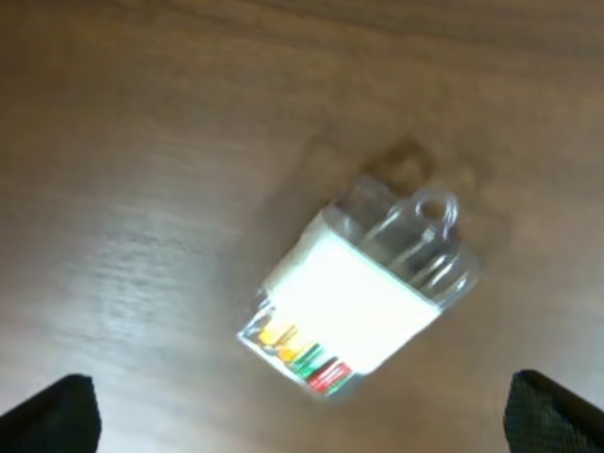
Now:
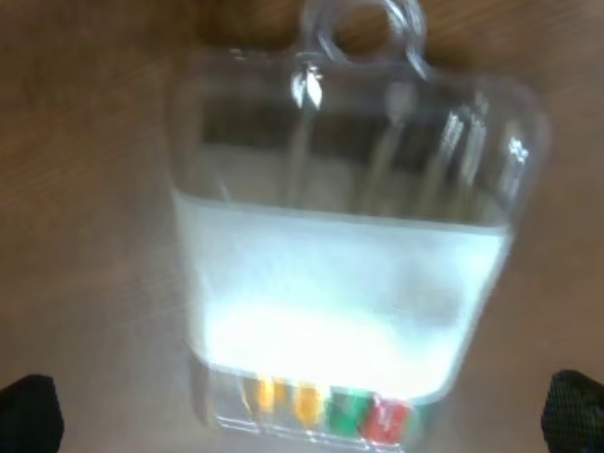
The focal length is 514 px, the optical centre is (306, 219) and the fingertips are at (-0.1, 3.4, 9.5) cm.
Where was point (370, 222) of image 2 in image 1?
[389, 273]
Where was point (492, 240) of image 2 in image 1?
[434, 310]
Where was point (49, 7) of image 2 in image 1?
[310, 114]
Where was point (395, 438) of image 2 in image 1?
[322, 390]
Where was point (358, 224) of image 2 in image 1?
[384, 271]
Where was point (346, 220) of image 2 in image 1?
[379, 266]
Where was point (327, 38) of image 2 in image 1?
[419, 204]
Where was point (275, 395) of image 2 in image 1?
[282, 335]
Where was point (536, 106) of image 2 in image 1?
[476, 271]
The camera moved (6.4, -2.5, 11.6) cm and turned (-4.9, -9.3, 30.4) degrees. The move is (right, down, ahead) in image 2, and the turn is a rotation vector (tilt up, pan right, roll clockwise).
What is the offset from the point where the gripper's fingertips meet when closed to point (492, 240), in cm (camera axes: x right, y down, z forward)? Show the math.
Match in image 1: (434, 310)
Lens distortion: small
Without the rotation = (434, 310) rotated by (4.9, 9.3, -30.4) degrees = (542, 168)
Parallax in y = 168 − 240 = -72 px
Pixels from centre = 168 − 219 = -51 px
Depth = (focal length × move down − pixels from centre × move ahead) ÷ parallax = (514 × (-2.5) − (-51) × 11.6) ÷ (-72) = (-1285 − (-591.6)) ÷ (-72) = -693.4 ÷ (-72) = 9.6 cm
Right of the camera = (x − centre x) × depth ÷ focal length = (492 − 306) × 9.6 ÷ 514 = 3.5 cm
Down from the camera = (y − centre y) × depth ÷ focal length = (240 − 219) × 9.6 ÷ 514 = 0.4 cm
Offset = (right, down, depth) − fingertips = (3.5, 0.4, 9.6) − (-0.1, 3.4, 9.5) = (3.6, -3.0, 0.1) cm
If I closed now, would that point be between the fingertips? no
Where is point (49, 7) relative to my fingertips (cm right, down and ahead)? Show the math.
Match in image 1: (310, 114)
Lens distortion: small
Without the rotation = (310, 114) rotated by (4.9, 9.3, -30.4) degrees = (324, 59)
Parallax in x = 324 − 49 = 275 px
Pixels from centre = 324 − 306 = 18 px
Depth = (focal length × move right − pixels from centre × move ahead) ÷ parallax = (514 × 6.4 − 18 × 11.6) ÷ 275 = (3289.6 − 208.8) ÷ 275 = 3080.8 ÷ 275 = 11.2 cm
Right of the camera = (x − centre x) × depth ÷ focal length = (49 − 306) × 11.2 ÷ 514 = -5.6 cm
Down from the camera = (y − centre y) × depth ÷ focal length = (7 − 219) × 11.2 ÷ 514 = -4.6 cm
Offset = (right, down, depth) − fingertips = (-5.6, -4.6, 11.2) − (-0.1, 3.4, 9.5) = (-5.5, -8.0, 1.7) cm
If I closed now, would that point be between the fingertips? no
